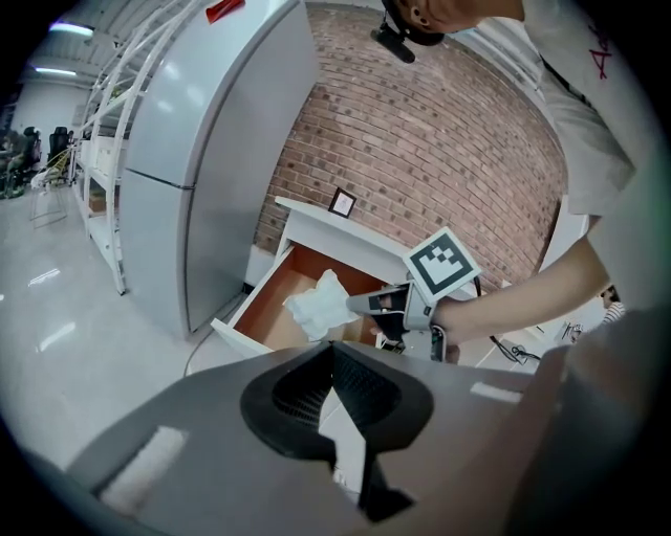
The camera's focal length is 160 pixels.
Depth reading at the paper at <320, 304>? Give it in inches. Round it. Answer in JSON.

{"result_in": 11}

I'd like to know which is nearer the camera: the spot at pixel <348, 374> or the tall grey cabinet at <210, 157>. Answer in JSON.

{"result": "spot at pixel <348, 374>"}

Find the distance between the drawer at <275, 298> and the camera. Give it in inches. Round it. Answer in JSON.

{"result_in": 17}

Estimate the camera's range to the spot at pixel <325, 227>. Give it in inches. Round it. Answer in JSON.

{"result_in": 14}

